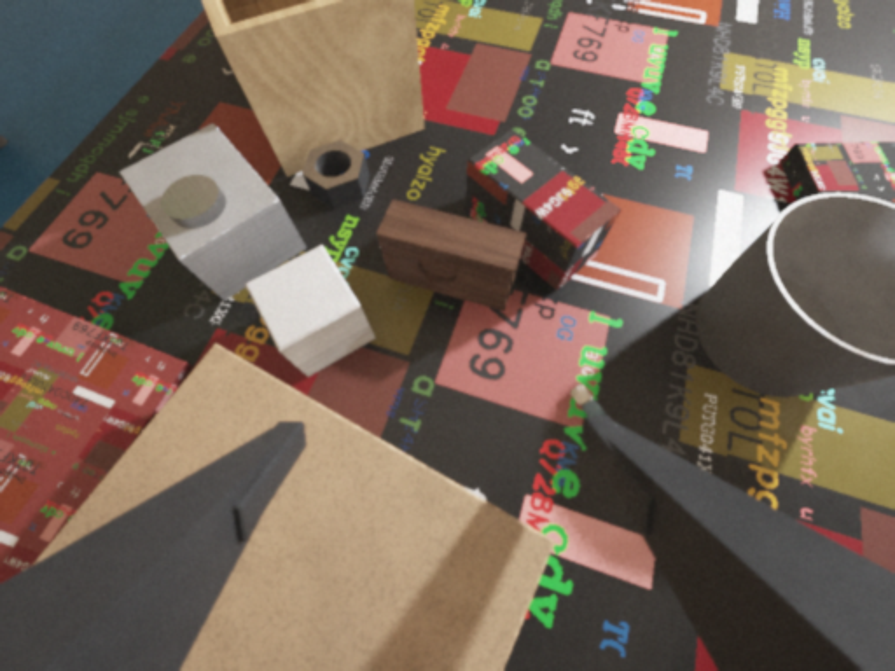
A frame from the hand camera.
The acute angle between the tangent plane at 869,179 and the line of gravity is 90°.
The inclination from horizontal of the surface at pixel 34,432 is 10°.
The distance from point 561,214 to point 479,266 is 46 mm.
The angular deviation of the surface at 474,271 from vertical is 0°.
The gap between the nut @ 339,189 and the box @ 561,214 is 61 mm.
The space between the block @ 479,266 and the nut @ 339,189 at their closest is 43 mm.
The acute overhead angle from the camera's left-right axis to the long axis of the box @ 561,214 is 48°.
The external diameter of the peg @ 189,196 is 26 mm.
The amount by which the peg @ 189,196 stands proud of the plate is 7 mm.
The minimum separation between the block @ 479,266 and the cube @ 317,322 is 23 mm.
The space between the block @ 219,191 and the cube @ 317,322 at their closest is 29 mm.
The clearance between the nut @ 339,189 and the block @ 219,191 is 23 mm.
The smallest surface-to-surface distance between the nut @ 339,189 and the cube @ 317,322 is 52 mm.
